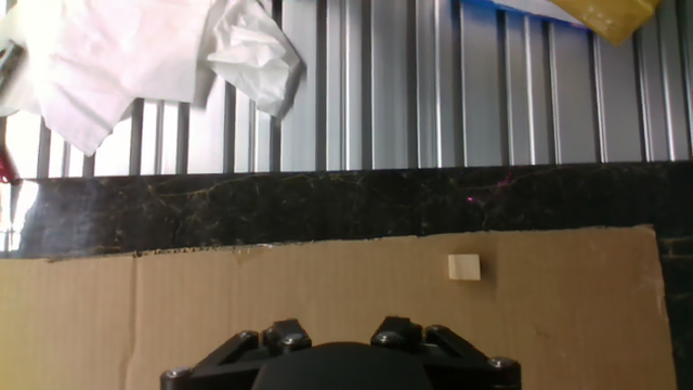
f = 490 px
Question: What distance separates the tiny pale block at pixel (x=466, y=267) from point (x=188, y=25)? Round it. Say it as you would aloud. (Use "skip" if it's out of view.)
Answer: Twelve inches

Question: Point to the cardboard sheet. (Use "skip" if it's out of view.)
Answer: (x=271, y=293)

